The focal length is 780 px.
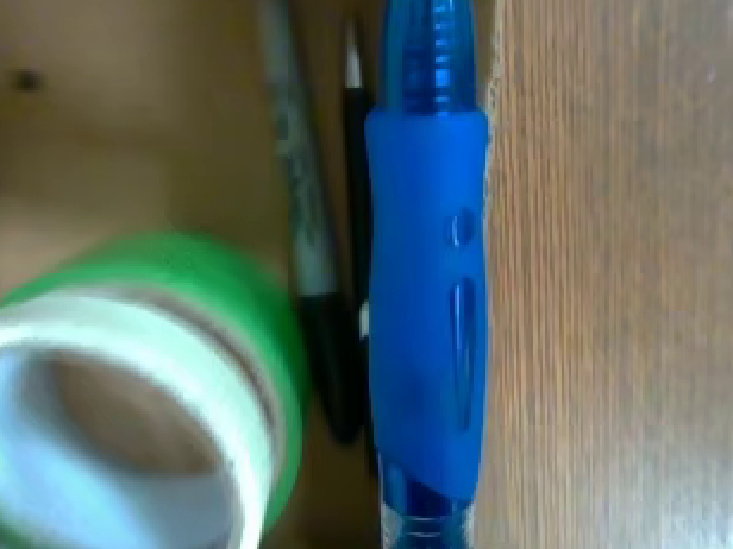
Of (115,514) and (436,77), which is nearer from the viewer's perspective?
(436,77)

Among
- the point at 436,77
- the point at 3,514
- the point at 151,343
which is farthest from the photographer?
the point at 3,514

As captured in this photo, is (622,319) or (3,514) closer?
(3,514)

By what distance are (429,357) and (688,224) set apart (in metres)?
0.182

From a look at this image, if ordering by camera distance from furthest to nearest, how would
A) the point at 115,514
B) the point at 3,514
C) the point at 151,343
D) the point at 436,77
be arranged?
the point at 115,514 → the point at 3,514 → the point at 151,343 → the point at 436,77

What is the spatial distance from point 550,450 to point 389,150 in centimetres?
19.6

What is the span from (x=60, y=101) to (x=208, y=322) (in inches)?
3.34

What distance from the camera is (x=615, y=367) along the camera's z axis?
0.820 feet

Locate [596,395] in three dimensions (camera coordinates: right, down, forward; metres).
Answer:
(0.078, 0.041, 0.252)

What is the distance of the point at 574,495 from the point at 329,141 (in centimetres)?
14.6

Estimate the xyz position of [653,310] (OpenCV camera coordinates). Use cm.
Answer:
(9.4, 1.2, 24.5)

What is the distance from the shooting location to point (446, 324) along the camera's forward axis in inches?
3.37

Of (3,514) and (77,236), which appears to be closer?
(3,514)

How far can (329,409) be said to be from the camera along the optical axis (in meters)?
0.243

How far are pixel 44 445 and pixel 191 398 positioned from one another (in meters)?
0.085

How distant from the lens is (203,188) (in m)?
0.237

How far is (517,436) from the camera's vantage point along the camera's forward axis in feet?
0.841

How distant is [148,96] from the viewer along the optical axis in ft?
0.758

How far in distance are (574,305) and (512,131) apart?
0.059 metres

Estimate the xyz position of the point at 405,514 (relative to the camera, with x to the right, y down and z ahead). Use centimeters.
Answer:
(0.5, 2.8, 8.7)

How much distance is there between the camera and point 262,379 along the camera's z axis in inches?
7.92

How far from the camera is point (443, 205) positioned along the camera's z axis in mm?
85

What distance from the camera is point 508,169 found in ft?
0.771
